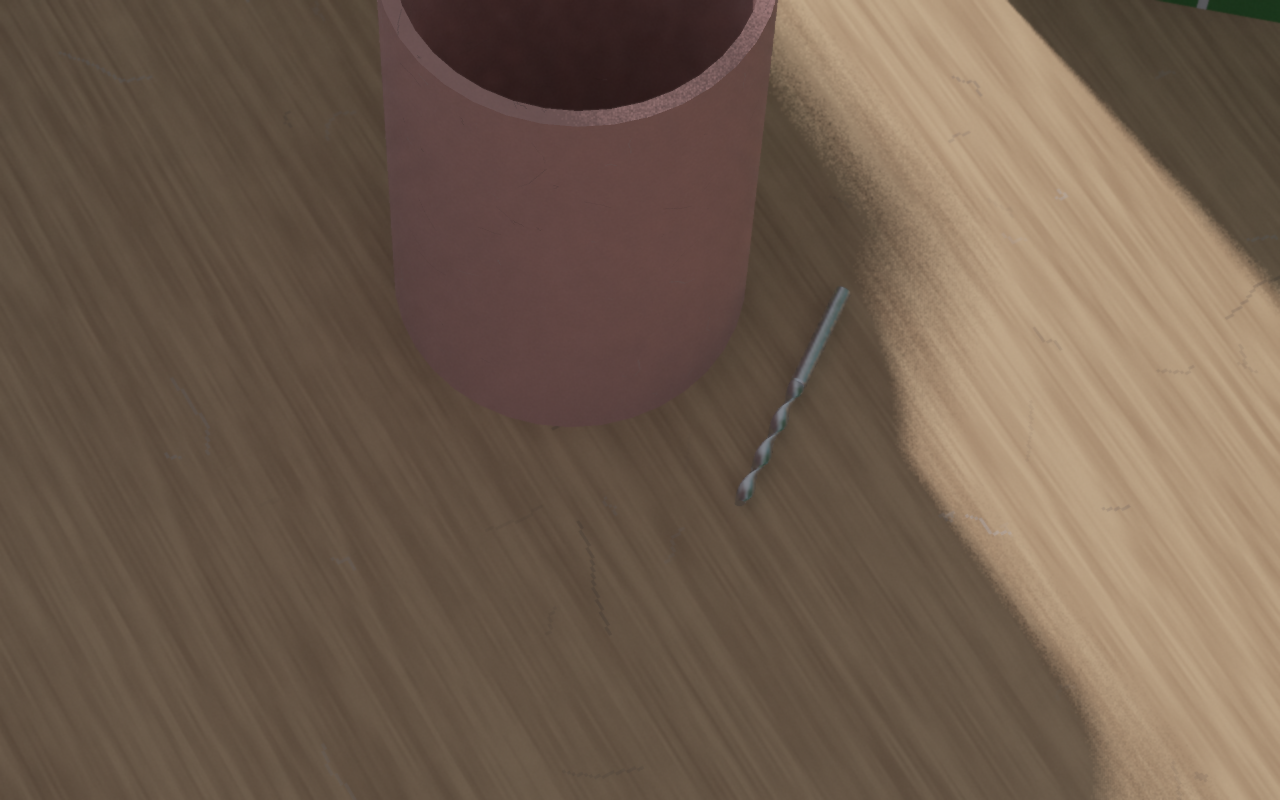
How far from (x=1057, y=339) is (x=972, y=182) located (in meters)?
0.04

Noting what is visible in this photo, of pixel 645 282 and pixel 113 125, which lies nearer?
pixel 645 282

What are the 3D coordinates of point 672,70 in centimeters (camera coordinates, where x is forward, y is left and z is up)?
(64.9, -0.6, 6.1)

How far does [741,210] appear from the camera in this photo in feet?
2.02

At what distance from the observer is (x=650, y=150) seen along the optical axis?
57.0 centimetres

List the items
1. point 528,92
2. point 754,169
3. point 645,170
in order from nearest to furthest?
point 645,170 < point 754,169 < point 528,92

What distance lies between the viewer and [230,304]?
0.66m

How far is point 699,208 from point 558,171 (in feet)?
0.11

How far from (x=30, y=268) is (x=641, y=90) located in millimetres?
121

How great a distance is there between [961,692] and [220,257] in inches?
6.45

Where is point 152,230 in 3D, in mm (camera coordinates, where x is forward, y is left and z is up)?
(667, 93, 32)

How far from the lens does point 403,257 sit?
24.97 inches

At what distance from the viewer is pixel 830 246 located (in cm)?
67.0

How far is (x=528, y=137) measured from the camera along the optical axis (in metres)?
0.56

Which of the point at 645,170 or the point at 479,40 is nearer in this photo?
the point at 645,170

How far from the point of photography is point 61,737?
0.62 metres

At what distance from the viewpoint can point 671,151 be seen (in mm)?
573

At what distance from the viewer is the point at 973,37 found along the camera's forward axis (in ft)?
2.28

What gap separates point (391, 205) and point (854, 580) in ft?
0.36

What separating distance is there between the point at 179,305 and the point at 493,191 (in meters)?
0.10

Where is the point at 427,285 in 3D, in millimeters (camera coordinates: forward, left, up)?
(628, 38, 21)

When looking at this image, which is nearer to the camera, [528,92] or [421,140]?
[421,140]

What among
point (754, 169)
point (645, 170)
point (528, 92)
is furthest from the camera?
point (528, 92)
